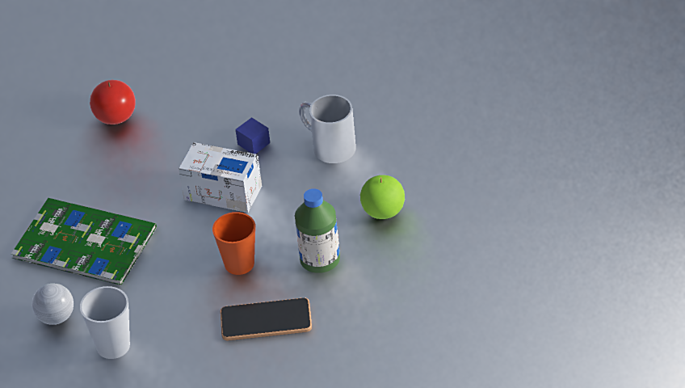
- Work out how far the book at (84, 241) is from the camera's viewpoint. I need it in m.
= 3.61
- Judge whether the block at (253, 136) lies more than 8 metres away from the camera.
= No.
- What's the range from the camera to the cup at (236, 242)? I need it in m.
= 3.48
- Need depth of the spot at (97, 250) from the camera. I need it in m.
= 3.60
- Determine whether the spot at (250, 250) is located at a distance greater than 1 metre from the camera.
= Yes.
